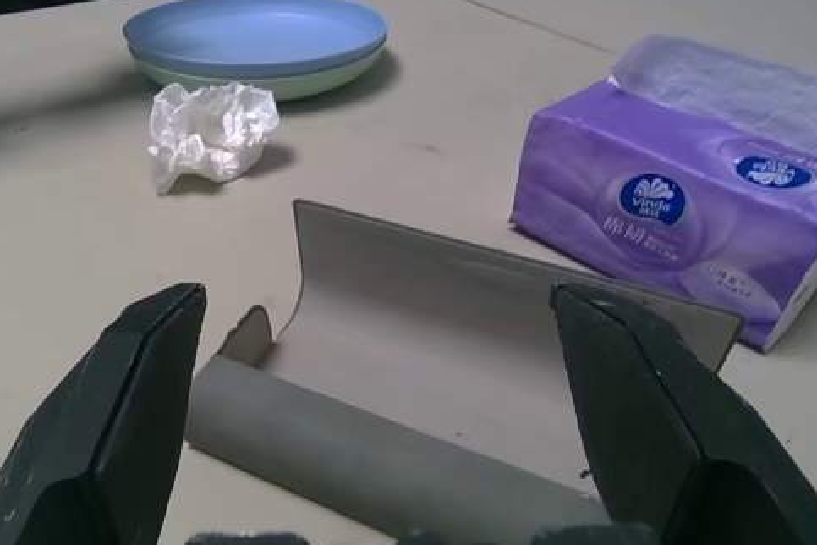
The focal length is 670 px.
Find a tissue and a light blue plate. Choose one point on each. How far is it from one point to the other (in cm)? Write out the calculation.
Tissue: at (210, 132), depth ≈ 37.5 cm
Light blue plate: at (222, 34), depth ≈ 54.6 cm
Offset in the image plane ≈ 11.3 cm
Depth offset = 54.6 − 37.5 = 17.1 cm
Straight-line distance = √(offset in the image plane² + depth offset²) = √(11.3² + 17.1²) = 20.5 cm
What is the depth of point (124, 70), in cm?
51.6
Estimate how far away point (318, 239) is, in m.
0.26
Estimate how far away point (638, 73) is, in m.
0.30
